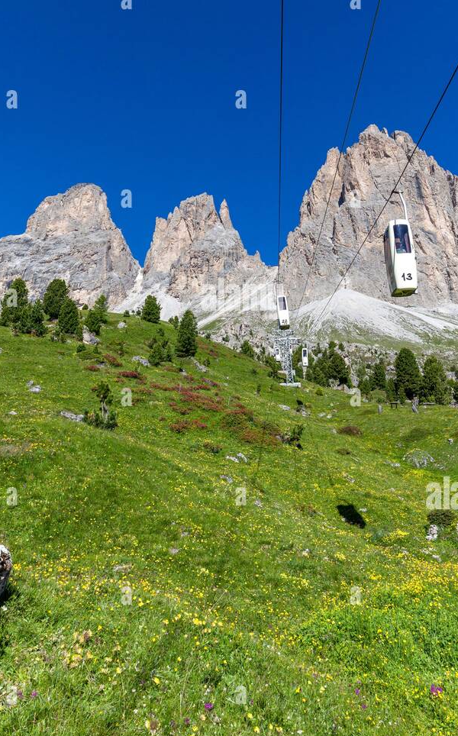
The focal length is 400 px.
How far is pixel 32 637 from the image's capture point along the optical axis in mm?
8508

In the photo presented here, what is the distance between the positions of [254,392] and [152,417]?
26.9m

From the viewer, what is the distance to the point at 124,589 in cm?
1108

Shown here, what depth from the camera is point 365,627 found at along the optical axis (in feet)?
38.3

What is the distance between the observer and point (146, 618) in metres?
9.71

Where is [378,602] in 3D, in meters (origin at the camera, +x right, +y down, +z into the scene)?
(4.73, 7.35, 13.08)

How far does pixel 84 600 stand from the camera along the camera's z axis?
10.3 meters

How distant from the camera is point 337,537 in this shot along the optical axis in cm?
2084

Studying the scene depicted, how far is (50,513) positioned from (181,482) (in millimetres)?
7510

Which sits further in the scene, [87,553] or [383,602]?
[87,553]

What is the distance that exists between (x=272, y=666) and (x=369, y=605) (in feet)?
16.4

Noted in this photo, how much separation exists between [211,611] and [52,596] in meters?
4.31

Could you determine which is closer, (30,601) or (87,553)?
(30,601)

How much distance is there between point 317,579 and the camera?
15.6 metres

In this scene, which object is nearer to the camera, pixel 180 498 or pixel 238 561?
pixel 238 561

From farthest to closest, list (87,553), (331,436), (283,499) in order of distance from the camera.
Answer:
(331,436) > (283,499) > (87,553)

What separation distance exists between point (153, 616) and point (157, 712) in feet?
8.80

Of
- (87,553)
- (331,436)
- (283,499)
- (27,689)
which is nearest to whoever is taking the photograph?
(27,689)

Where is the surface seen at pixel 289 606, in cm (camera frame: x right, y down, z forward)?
(201, 777, 1368)

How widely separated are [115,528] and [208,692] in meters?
10.8

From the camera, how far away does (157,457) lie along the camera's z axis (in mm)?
25908

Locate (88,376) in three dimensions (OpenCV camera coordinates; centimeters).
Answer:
(-1620, 95, 4682)

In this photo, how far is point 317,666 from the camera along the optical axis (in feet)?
33.0
